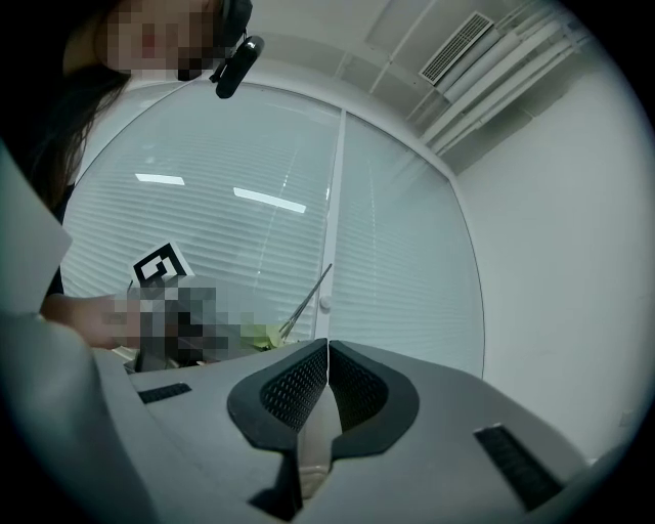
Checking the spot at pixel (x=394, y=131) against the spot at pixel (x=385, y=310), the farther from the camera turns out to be the spot at pixel (x=394, y=131).
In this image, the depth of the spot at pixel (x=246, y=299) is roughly 320 mm.
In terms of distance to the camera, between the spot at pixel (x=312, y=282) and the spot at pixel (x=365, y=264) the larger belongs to the spot at pixel (x=365, y=264).
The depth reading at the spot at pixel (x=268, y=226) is 388 mm.
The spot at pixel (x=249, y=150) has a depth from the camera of 432 mm.
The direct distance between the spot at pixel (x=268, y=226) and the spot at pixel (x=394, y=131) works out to 1241 mm.
